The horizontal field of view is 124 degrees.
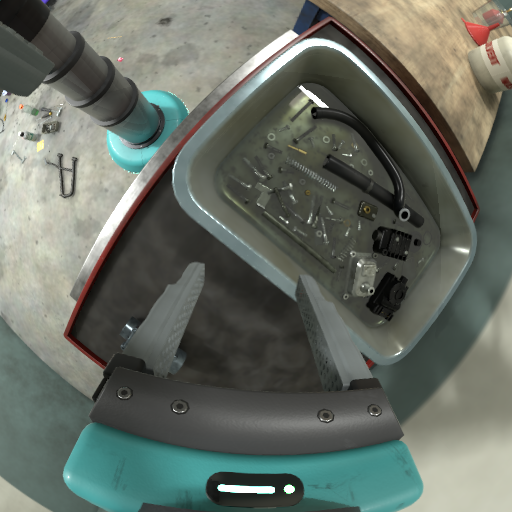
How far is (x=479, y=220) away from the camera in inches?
13.13

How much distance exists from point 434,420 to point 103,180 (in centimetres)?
157.4

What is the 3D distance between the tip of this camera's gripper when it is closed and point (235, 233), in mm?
71

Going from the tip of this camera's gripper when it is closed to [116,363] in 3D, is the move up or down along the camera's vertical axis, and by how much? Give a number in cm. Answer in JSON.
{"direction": "down", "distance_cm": 1.9}

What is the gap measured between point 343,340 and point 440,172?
0.958ft

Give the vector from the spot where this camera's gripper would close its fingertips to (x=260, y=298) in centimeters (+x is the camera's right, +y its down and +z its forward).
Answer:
(1.0, 4.0, 14.8)

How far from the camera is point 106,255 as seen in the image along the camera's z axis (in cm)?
26.9

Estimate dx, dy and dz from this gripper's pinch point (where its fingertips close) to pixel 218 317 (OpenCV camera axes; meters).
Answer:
(-0.048, 0.068, 0.147)

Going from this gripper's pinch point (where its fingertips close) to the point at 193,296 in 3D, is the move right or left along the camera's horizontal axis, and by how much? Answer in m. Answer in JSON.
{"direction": "left", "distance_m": 0.033}

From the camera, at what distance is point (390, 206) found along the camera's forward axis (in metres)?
0.287

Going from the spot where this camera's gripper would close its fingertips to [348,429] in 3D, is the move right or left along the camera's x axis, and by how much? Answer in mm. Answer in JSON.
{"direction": "right", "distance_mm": 27}

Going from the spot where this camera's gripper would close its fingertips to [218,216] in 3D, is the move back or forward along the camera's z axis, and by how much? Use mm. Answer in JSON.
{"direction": "forward", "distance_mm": 55}

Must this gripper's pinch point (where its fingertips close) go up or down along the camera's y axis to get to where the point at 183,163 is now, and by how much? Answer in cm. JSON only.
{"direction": "up", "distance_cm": 10.3}

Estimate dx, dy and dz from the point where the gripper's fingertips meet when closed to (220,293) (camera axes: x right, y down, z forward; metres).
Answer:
(-0.043, 0.033, 0.140)

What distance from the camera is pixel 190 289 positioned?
0.411 ft

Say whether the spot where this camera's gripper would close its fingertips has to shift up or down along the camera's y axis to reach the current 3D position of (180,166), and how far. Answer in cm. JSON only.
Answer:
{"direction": "up", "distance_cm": 10.1}

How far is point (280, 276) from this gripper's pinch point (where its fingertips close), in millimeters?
75

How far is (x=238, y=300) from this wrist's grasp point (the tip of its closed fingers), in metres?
0.152

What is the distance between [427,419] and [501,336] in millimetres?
163

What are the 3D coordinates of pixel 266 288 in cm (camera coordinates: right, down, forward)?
(1.4, 4.3, 31.3)
